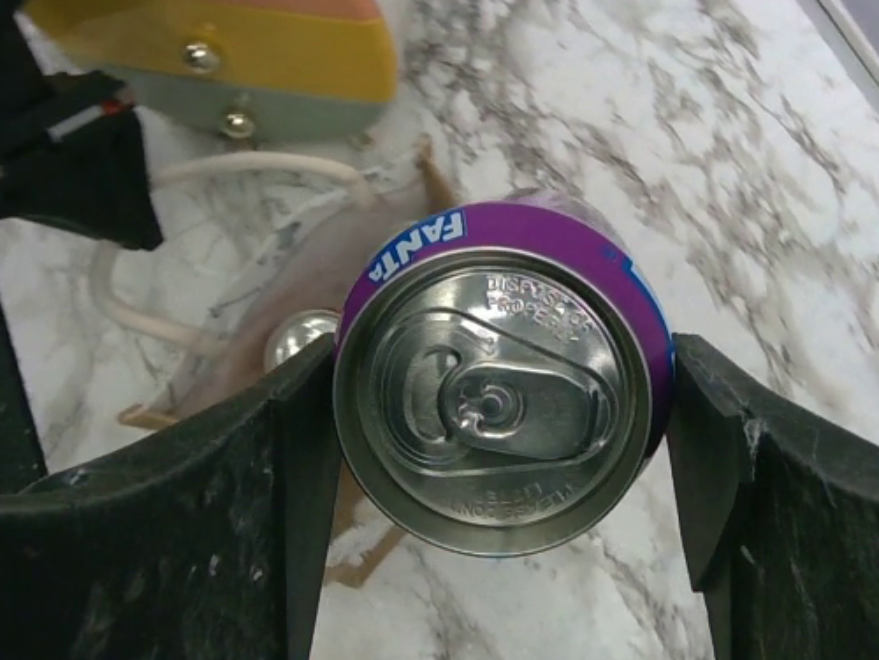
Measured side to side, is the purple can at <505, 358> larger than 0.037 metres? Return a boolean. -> true
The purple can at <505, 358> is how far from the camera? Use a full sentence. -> From the viewpoint of this photo, the purple can at <505, 358> is 11.7 centimetres away.
